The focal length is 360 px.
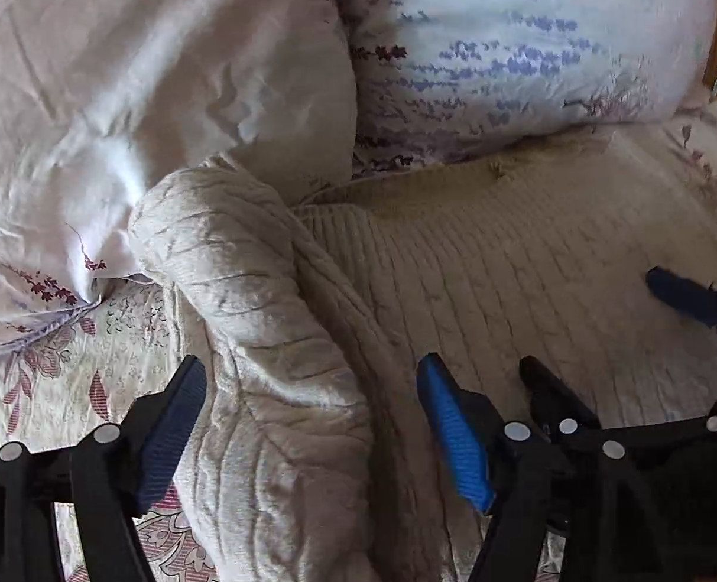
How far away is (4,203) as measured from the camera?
11.5cm

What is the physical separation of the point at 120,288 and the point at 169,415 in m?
0.203

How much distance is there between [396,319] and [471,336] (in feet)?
0.121

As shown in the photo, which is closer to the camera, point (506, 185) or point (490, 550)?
point (490, 550)

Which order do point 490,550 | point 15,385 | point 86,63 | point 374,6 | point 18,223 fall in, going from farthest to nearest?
point 15,385, point 374,6, point 18,223, point 86,63, point 490,550

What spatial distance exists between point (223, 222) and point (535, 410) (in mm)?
142

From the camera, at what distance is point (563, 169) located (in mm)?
225

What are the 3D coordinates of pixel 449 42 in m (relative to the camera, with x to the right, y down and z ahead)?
(0.057, -0.140, 0.169)

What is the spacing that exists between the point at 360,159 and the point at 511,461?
216 mm

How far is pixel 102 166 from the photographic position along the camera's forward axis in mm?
128

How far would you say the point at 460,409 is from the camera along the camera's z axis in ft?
0.297

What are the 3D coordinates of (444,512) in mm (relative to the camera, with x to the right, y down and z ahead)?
(35, 84, 117)

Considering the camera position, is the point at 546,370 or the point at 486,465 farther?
the point at 546,370

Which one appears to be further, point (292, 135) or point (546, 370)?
point (292, 135)

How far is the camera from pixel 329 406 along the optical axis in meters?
0.113

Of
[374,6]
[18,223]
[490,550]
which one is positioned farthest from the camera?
[374,6]

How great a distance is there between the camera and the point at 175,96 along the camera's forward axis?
124 millimetres

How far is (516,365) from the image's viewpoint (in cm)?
15.4

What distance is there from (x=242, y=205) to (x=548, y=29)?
20.4cm

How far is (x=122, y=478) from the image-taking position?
5.9cm

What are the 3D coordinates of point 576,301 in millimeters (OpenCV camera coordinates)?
(113, 7, 164)

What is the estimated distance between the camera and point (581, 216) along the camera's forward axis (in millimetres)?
189

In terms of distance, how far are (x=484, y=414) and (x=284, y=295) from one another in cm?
7.4
